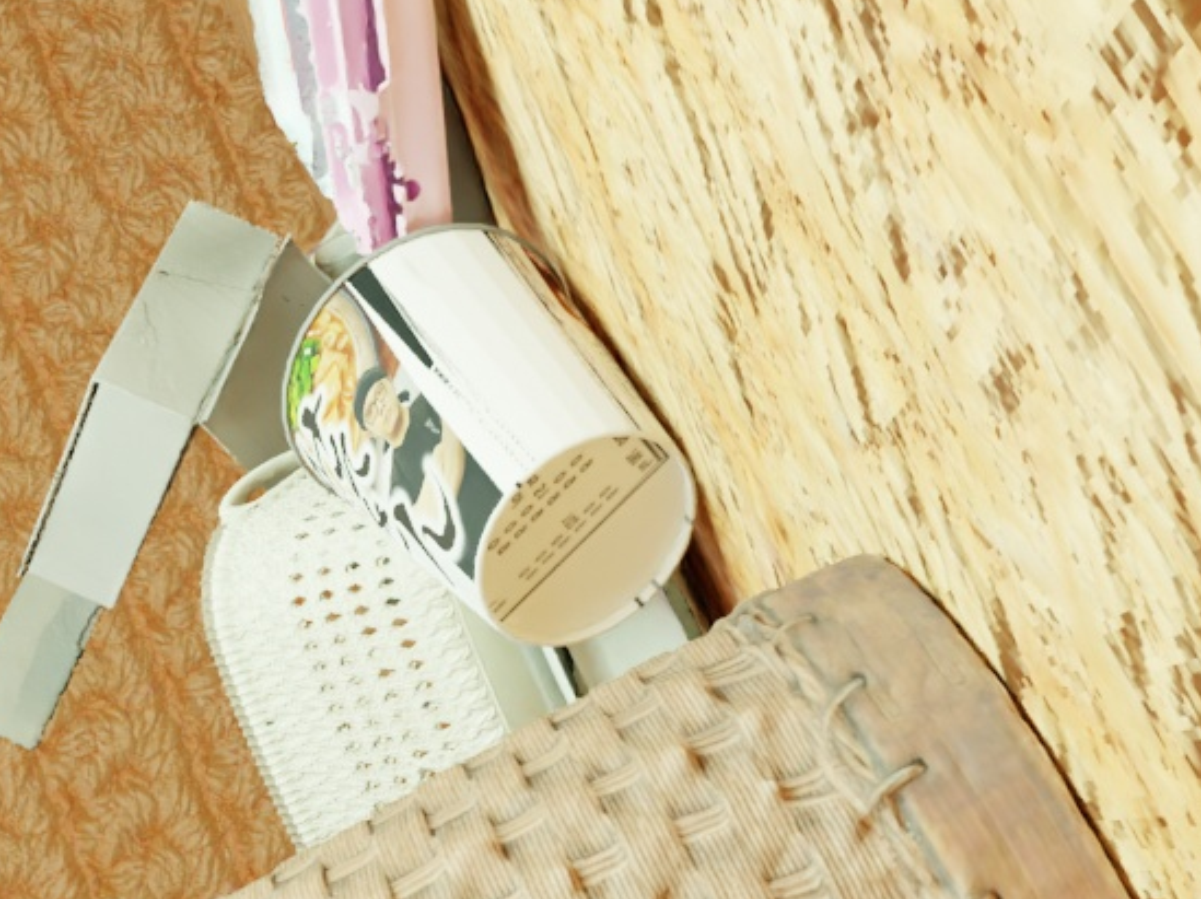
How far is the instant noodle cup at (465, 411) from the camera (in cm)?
72.2
